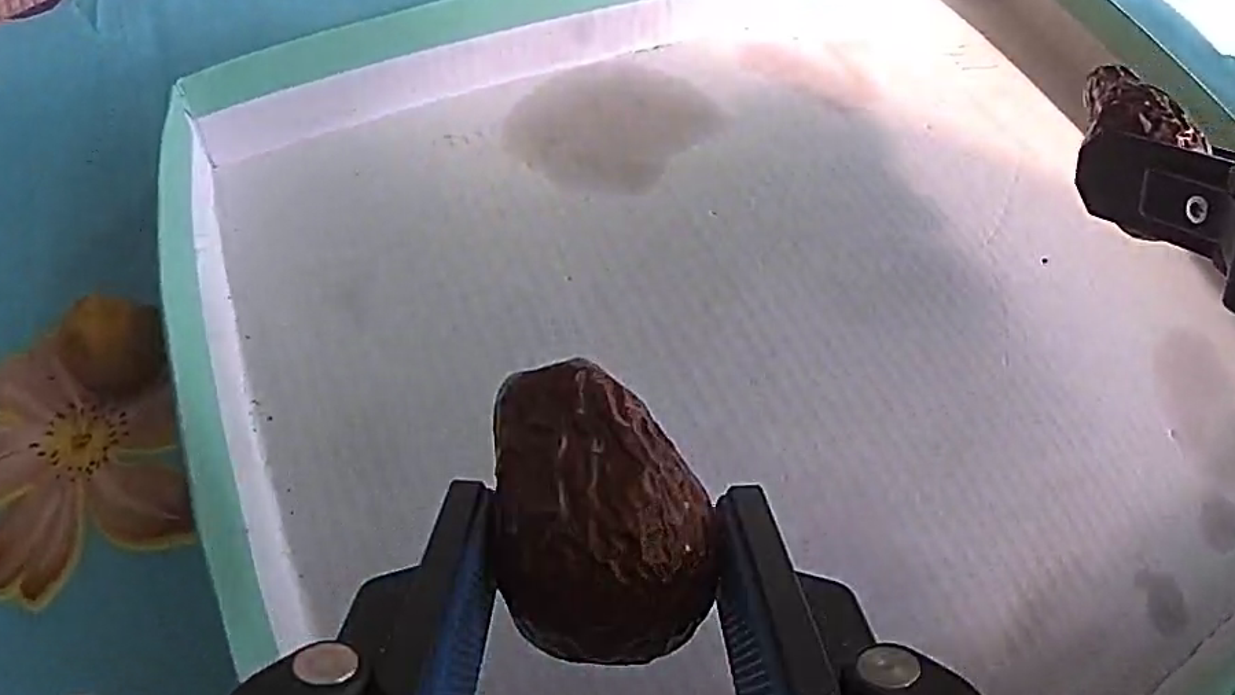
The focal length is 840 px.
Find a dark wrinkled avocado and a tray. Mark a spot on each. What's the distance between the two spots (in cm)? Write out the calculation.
Dark wrinkled avocado: pixel (601, 525), depth ≈ 10.5 cm
Tray: pixel (188, 304), depth ≈ 16.2 cm
Difference in the image plane ≈ 9.0 cm
Depth difference = 16.2 − 10.5 = 5.7 cm
Distance = √(difference in the image plane² + depth difference²) = √(9.0² + 5.7²) = 10.7 cm
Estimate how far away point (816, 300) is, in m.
0.198
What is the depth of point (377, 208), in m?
0.210
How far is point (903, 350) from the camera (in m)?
0.190
